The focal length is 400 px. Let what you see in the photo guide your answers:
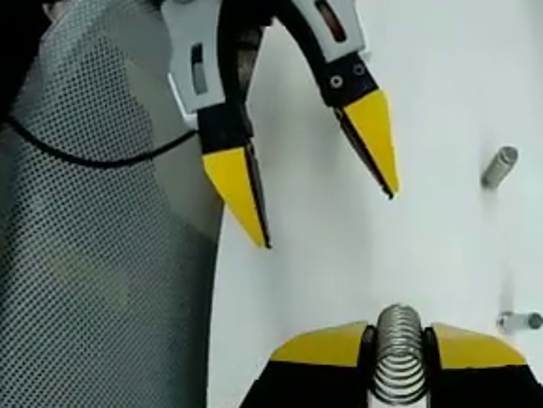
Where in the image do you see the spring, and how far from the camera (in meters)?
(399, 358), 0.107 meters

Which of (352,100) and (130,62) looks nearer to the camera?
(352,100)

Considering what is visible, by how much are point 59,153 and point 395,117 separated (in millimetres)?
267

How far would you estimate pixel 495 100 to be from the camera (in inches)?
11.88

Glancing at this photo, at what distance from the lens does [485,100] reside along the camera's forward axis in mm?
304

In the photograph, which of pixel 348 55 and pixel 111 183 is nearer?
pixel 348 55

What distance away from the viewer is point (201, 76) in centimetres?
18.6

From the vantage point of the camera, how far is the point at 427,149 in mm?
305

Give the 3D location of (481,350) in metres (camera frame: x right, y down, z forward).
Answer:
(0.050, 0.039, 0.085)

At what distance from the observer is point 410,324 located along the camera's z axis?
121mm

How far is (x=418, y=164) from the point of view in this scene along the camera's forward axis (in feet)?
0.994

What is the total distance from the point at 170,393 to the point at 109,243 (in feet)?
0.438

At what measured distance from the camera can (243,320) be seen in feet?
0.991

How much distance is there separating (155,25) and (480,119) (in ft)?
0.927

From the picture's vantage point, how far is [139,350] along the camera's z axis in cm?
28.9

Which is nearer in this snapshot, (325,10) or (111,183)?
(325,10)

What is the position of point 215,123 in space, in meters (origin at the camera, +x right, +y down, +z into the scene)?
(-0.028, -0.037, 0.186)

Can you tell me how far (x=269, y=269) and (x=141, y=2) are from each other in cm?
22.5
